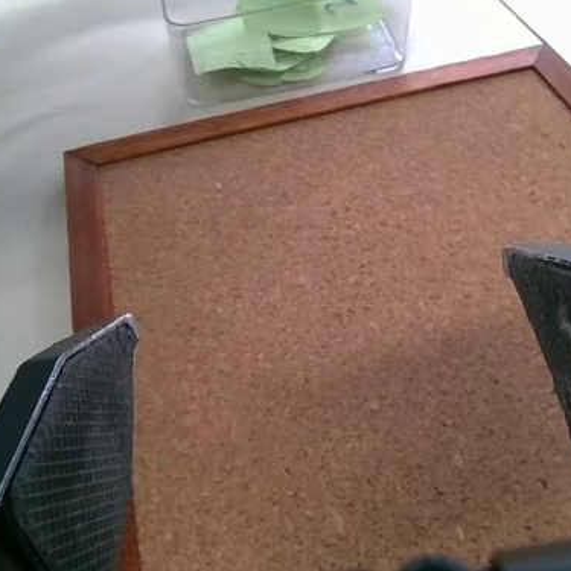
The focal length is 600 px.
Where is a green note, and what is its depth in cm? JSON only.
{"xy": [223, 44], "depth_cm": 36.1}
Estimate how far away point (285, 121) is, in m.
0.33
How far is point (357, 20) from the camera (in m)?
0.37
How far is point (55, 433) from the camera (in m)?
0.07
